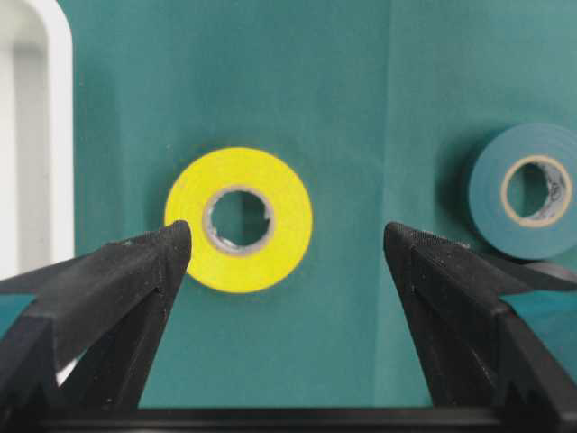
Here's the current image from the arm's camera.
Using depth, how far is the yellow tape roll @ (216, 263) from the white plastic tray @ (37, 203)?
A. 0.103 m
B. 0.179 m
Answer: A.
